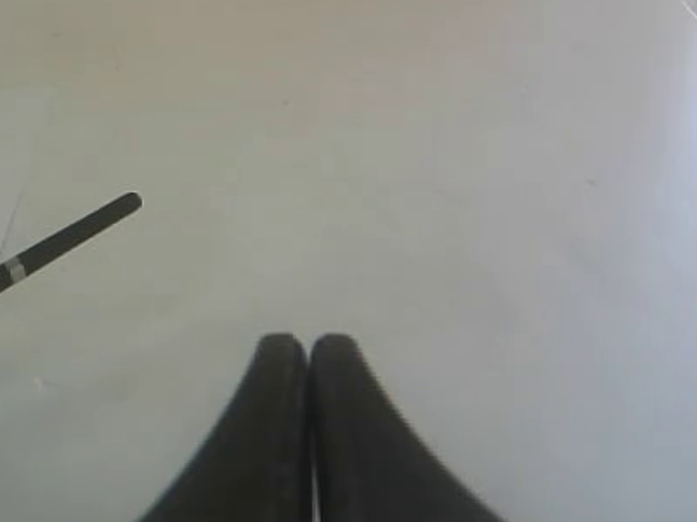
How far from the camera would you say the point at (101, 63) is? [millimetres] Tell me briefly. Seen from the camera, the point at (101, 63) lies at a depth of 555 mm.
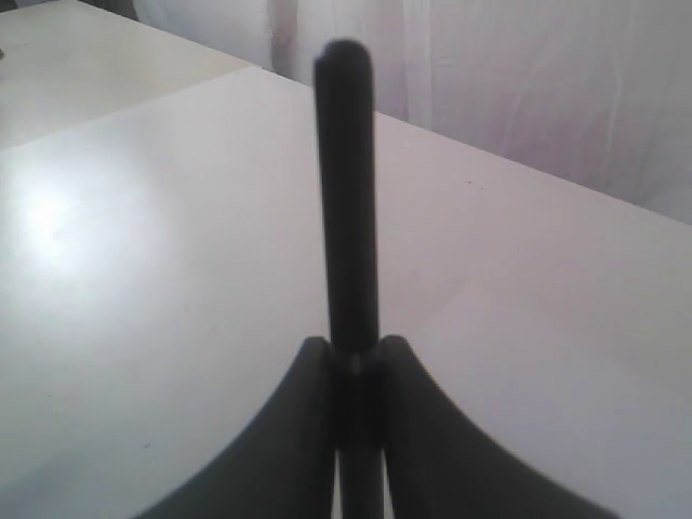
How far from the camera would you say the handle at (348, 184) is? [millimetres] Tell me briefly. Seen from the camera, the handle at (348, 184) lies at a depth of 88 mm.
